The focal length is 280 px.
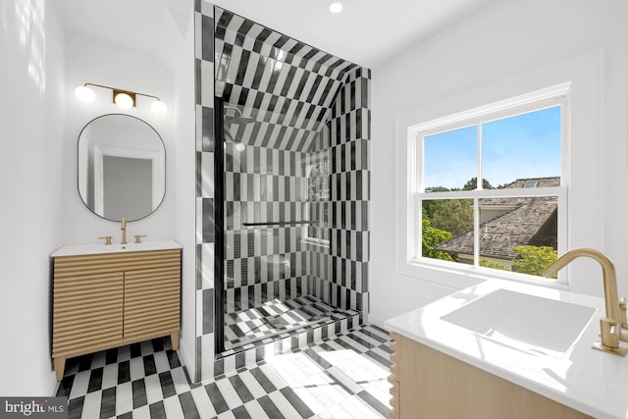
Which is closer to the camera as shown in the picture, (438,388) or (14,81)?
(438,388)

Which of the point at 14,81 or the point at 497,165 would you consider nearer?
the point at 14,81

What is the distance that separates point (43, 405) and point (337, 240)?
91.6 inches

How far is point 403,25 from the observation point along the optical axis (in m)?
2.08

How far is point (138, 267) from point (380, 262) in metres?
2.04

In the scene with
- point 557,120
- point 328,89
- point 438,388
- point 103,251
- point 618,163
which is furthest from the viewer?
point 328,89

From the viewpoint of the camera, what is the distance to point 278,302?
8.76 feet

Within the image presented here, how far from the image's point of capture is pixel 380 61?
258 centimetres

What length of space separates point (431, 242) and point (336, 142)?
55.3 inches

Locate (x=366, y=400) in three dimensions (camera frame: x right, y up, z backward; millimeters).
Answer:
(315, -1146, -1665)

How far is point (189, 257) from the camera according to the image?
2.01m

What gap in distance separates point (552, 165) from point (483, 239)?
639 millimetres

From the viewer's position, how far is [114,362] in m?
2.07

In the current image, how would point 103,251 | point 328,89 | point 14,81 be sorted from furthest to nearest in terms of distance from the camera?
point 328,89 > point 103,251 > point 14,81

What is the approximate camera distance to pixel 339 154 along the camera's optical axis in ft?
9.71

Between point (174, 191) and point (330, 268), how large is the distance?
1.76 meters

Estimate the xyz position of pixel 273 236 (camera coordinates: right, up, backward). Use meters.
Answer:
(-0.39, -0.26, -2.64)

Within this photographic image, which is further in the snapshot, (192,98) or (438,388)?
(192,98)

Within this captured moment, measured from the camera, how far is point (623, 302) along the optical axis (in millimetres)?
879

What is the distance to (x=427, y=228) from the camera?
241 cm

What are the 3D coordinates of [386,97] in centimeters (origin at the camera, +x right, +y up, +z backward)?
(67, 104, -259)

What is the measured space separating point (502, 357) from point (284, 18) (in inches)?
91.6

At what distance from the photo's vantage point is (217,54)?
7.38 ft
